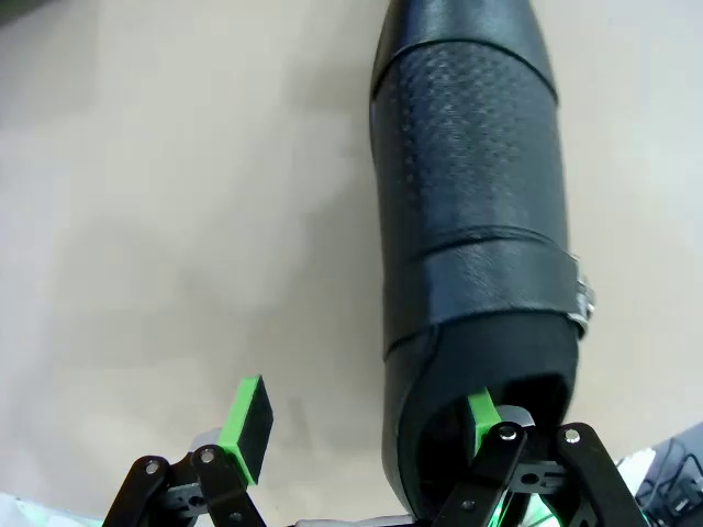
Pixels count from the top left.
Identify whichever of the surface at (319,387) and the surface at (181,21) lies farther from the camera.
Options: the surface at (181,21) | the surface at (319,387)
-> the surface at (319,387)
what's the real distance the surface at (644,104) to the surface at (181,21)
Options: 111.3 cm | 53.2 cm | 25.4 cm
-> 25.4 cm
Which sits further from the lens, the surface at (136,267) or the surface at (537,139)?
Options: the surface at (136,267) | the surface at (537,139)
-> the surface at (136,267)
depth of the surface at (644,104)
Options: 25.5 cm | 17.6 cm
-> 17.6 cm
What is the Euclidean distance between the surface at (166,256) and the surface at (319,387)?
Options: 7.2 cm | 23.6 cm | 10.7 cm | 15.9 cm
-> 10.7 cm
